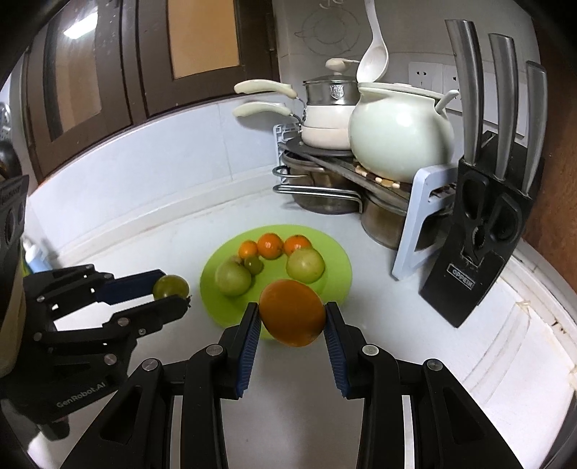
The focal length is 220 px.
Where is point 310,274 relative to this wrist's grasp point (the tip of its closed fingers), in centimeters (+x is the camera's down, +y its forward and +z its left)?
(-0.2, 16.1, -2.3)

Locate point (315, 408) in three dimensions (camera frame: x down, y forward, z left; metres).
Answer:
(0.163, 0.184, -0.024)

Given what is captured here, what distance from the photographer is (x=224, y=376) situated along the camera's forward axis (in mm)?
67

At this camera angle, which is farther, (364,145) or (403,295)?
(403,295)

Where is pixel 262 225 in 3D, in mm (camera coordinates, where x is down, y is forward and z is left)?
(-45, 443, 60)

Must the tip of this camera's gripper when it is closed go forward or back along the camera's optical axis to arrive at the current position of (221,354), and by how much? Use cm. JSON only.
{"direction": "back", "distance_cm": 5.5}

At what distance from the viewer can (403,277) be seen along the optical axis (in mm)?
292

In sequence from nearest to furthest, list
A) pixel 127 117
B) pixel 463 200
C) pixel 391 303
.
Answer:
pixel 463 200 < pixel 391 303 < pixel 127 117

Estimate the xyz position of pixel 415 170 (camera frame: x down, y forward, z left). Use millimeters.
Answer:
(-94, 229, -150)

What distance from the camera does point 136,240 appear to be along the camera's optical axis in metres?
0.450

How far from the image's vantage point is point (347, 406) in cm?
18.1

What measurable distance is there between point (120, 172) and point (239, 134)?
0.997 ft

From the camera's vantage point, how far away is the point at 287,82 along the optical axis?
45.9 cm

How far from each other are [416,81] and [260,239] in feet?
1.427

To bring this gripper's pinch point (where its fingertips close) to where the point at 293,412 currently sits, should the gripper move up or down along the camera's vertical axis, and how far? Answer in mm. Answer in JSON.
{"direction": "down", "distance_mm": 131}

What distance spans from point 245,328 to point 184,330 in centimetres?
22.6

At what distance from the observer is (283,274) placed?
32.9 centimetres

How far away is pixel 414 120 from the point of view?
0.194m

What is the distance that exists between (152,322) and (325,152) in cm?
36.6

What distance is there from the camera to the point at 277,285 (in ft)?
0.381

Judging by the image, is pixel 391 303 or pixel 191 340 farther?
pixel 391 303

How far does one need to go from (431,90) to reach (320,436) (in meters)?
0.545

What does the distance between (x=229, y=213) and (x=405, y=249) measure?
1.260 feet

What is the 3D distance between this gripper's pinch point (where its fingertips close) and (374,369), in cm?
7.0

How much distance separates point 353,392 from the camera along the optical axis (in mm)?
64

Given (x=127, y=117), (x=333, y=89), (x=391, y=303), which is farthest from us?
(x=127, y=117)

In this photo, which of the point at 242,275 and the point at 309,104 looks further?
the point at 309,104
